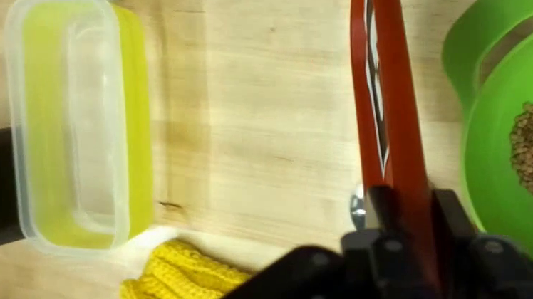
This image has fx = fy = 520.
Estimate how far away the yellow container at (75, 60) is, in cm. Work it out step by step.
Real span ≈ 12.6 cm
Opposite edges: (12, 129), (148, 118)
Apparent span = √((148 - 12)² + (129 - 118)²) = 136 px
Depth = focal length × real span / apparent span = 520 × 12.6 / 136 = 48.2 cm
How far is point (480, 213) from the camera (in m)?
0.353
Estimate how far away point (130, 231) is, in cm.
47.3
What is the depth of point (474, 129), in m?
0.355
